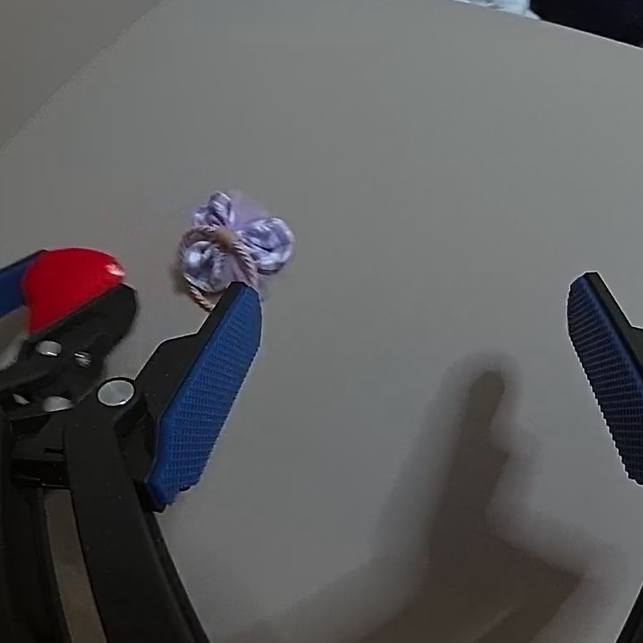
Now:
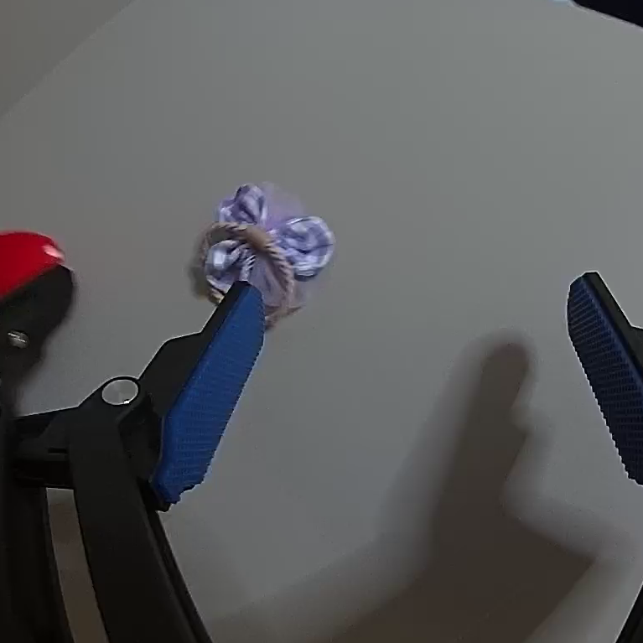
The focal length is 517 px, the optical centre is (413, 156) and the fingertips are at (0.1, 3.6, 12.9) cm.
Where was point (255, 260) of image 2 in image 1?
[224, 257]
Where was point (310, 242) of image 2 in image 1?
[272, 241]
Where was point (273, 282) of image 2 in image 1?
[240, 277]
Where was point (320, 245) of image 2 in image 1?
[281, 242]
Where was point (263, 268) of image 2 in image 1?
[232, 264]
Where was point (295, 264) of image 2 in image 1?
[258, 259]
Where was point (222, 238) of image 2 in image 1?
[197, 239]
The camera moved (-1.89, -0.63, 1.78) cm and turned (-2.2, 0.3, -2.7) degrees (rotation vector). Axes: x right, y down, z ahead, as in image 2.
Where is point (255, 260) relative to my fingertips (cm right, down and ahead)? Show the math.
Same point in image 1: (224, 257)
Lens distortion: too large to triangulate
Depth by eye ≈ 14.7 cm
Right of the camera ≈ -4.7 cm
Down from the camera ≈ 3.1 cm
Offset = (right, down, depth) − fingertips = (-4.7, 3.1, 14.7) − (0.1, 3.6, 12.9) = (-4.8, -0.5, 1.8) cm
Between the fingers? no
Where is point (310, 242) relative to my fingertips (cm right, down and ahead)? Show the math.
Same point in image 1: (272, 241)
Lens distortion: too large to triangulate
Depth by eye ≈ 15.4 cm
Right of the camera = (x − centre x) × depth / focal length = (310 − 413) × 15.4 / 517 = -3.1 cm
Down from the camera = (y − centre y) × depth / focal length = (242 − 156) × 15.4 / 517 = 2.6 cm
Offset = (right, down, depth) − fingertips = (-3.1, 2.6, 15.4) − (0.1, 3.6, 12.9) = (-3.2, -1.0, 2.5) cm
Between the fingers? no
